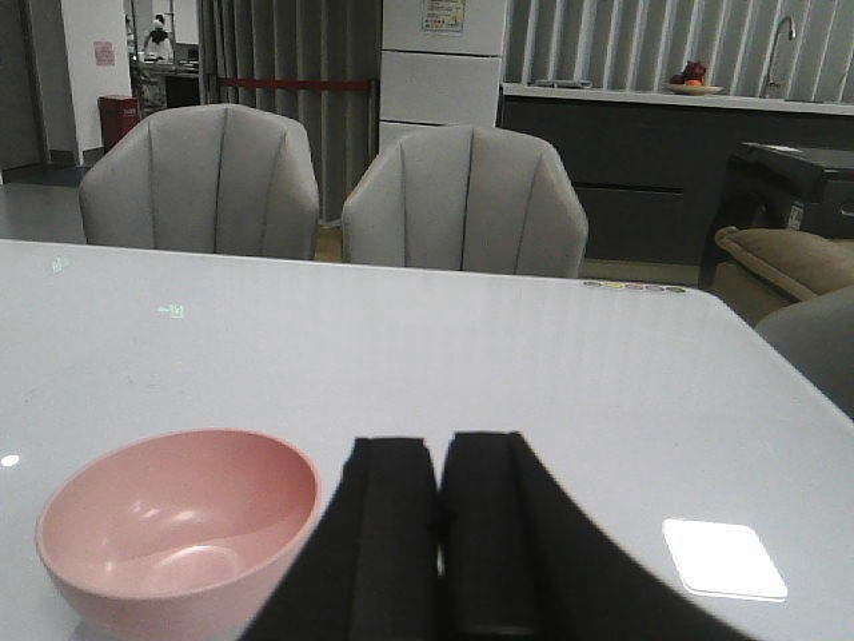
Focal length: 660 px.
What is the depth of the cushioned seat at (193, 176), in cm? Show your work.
Physical size ≈ 44.3 cm
Endpoints: (91, 169), (316, 185)
Apparent size = sqrt((316 - 91)^2 + (185 - 169)^2) = 226 px
Distance = focal length * physical size / apparent size = 660 * 44.3 / 226 = 129.4 cm
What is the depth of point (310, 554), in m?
0.084
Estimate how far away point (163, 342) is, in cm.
65.5
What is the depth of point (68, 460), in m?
0.461
